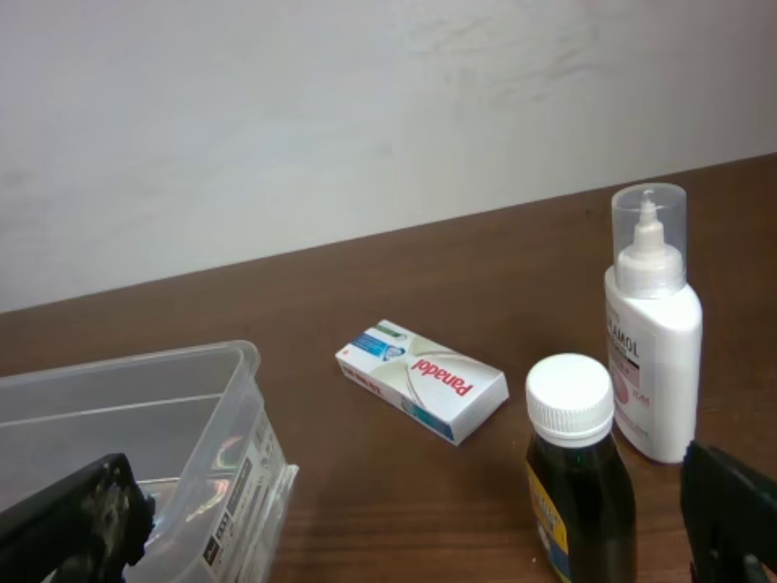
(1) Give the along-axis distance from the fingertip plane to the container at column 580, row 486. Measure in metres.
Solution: 0.074
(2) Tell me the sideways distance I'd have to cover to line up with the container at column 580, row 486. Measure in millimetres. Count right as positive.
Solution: 71
